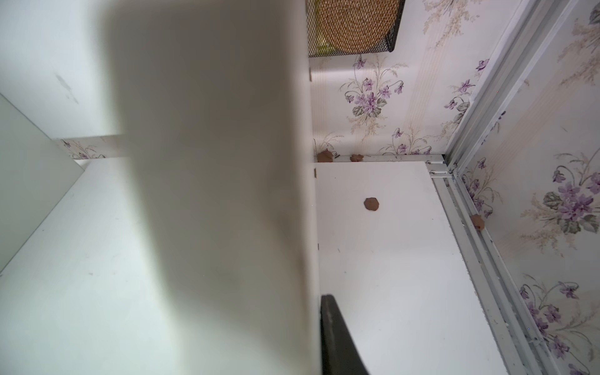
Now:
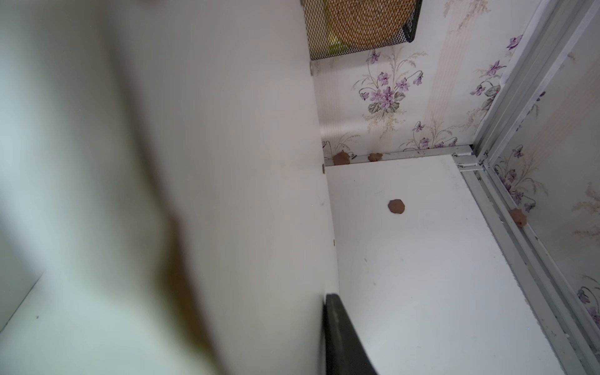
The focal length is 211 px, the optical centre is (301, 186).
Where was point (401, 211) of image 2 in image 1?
[375, 208]
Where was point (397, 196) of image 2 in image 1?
[373, 194]
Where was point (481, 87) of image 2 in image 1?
[453, 102]
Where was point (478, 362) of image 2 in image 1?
[430, 344]
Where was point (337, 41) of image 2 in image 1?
[326, 43]
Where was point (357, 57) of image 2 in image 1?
[345, 61]
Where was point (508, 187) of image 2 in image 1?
[472, 195]
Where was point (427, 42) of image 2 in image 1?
[407, 55]
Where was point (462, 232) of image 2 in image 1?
[428, 231]
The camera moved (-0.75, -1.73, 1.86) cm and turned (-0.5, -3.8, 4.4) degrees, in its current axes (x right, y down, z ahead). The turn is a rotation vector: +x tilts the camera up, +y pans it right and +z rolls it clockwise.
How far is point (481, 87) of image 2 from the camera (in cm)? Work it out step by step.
In image 1: (453, 102)
Lens distortion: small, but non-square pixels can throw off triangulation
Depth ≈ 39.0 cm
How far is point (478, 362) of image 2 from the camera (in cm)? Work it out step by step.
In image 1: (430, 344)
Lens distortion: small, but non-square pixels can throw off triangulation
Depth ≈ 25.8 cm
